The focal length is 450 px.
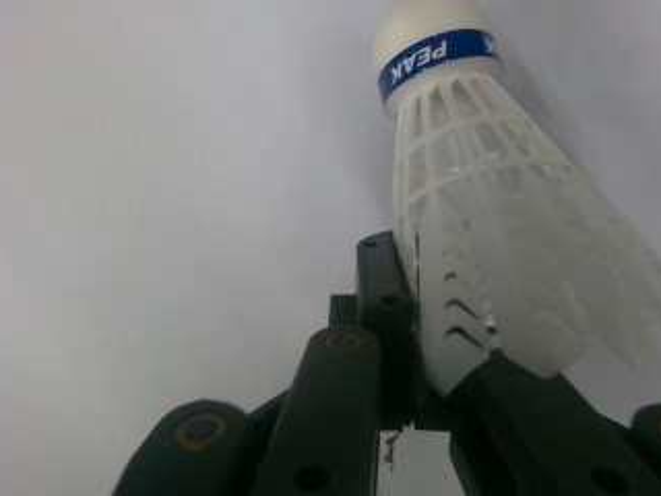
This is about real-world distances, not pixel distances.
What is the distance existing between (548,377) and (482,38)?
0.177ft

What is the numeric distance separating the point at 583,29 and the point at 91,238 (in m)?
0.16

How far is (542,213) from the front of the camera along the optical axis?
6.5cm

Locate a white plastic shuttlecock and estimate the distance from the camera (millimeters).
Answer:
(490, 187), 67 millimeters

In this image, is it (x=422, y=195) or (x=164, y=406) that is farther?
(x=164, y=406)

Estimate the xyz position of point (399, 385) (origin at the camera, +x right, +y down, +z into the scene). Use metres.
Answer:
(0.011, 0.023, 0.073)

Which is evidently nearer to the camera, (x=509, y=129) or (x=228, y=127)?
(x=509, y=129)

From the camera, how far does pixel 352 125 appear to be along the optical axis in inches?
5.36

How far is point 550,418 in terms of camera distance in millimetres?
55

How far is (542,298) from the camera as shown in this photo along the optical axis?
0.211 ft

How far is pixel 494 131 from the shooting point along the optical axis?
68 mm

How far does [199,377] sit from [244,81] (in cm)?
9.7

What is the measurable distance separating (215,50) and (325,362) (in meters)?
0.11

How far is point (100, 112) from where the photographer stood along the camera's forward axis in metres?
0.14

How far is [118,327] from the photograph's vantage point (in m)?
0.15

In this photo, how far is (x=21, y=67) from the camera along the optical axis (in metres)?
0.14

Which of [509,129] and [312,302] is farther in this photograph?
[312,302]

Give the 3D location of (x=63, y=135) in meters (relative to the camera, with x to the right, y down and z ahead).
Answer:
(-0.085, -0.036, 0.146)
